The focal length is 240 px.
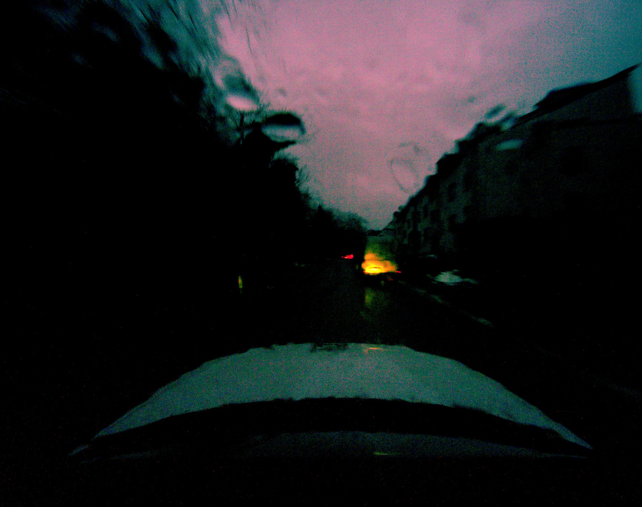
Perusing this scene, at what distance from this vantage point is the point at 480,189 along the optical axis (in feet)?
55.4

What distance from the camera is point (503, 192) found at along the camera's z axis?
54.8 ft

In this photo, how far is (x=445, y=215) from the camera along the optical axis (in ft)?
75.5

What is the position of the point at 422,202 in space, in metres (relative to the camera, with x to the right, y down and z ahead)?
(12.17, -6.13, 30.07)

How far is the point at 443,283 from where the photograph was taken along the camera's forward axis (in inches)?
467

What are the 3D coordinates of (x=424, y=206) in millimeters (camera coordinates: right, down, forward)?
(12495, -5691, 30454)

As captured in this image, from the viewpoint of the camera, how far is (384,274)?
12.8 m

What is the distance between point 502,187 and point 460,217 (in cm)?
364

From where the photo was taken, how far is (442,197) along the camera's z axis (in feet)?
77.3

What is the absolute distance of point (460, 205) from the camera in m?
19.7

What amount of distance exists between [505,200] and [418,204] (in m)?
15.4

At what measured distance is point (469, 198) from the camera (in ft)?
59.9

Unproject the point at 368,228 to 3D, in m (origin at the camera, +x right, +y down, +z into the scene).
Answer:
(2.35, -1.25, 13.04)

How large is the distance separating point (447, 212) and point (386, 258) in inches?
518

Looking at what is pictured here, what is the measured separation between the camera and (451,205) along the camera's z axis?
21.5m
